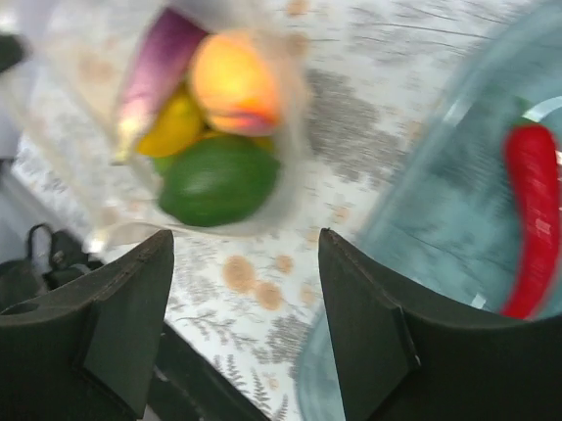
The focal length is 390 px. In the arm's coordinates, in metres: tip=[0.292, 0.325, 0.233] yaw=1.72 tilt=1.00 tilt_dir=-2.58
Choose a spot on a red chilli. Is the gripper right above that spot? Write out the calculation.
Red chilli: at (530, 142)
Going straight down, the gripper lands at: (382, 213)
Error right in the image ≈ 0.104 m
Error up in the image ≈ 0.052 m
Image right, in the arm's axes = (cos(yaw), sin(yaw)) = (cos(1.72), sin(1.72)) = (-0.149, 0.989)
Image up, in the arm's axes = (-sin(yaw), cos(yaw)) = (-0.989, -0.149)
Move = error right · image right + error up · image up = 0.104 · (-0.149, 0.989) + 0.052 · (-0.989, -0.149) = (-0.067, 0.095) m
Goal = tip + move = (0.292, 0.325) + (-0.067, 0.095) = (0.225, 0.420) m
Distance to move = √((-0.067)² + 0.095²) = 0.116 m
Lined up (within 0.02 m)? 0.116 ≥ 0.02, so no
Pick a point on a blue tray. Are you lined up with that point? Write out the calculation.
Blue tray: at (445, 227)
Going straight down, the gripper lands at: (382, 213)
Error right in the image ≈ 0.051 m
Error up in the image ≈ -0.010 m
Image right, in the arm's axes = (cos(yaw), sin(yaw)) = (cos(1.72), sin(1.72)) = (-0.149, 0.989)
Image up, in the arm's axes = (-sin(yaw), cos(yaw)) = (-0.989, -0.149)
Move = error right · image right + error up · image up = 0.051 · (-0.149, 0.989) + (-0.010) · (-0.989, -0.149) = (0.002, 0.052) m
Goal = tip + move = (0.292, 0.325) + (0.002, 0.052) = (0.294, 0.377) m
Distance to move = √(0.002² + 0.052²) = 0.052 m
Lined up (within 0.02 m)? 0.052 ≥ 0.02, so no
